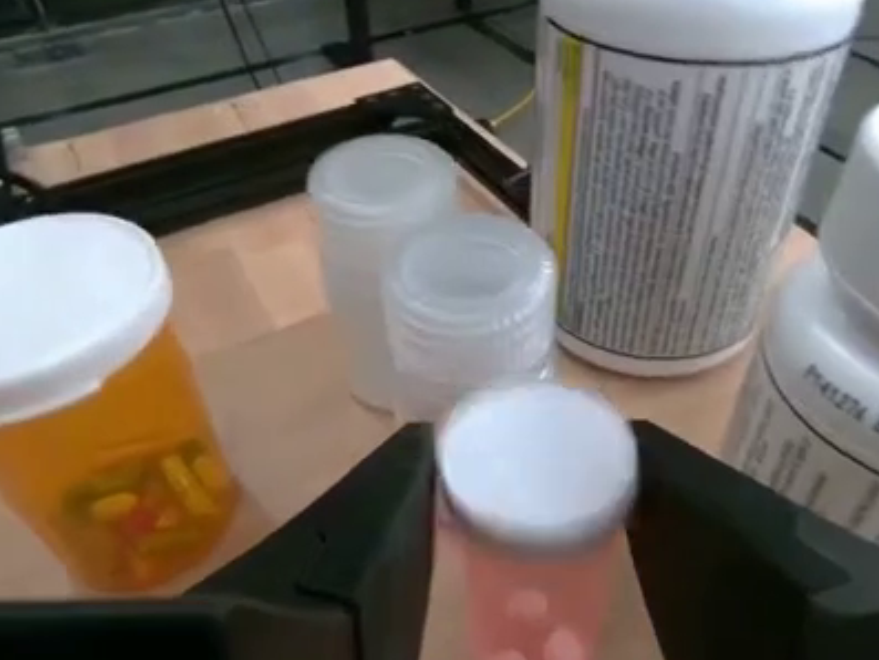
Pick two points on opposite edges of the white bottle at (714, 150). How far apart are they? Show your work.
True size ≈ 5.5 cm
Edge pixels: (541, 145), (811, 153)
Size in the image = √((811 − 541)² + (153 − 145)²) = 270 px
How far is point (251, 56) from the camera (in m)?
2.74
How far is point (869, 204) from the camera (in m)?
0.09
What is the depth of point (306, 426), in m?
0.18
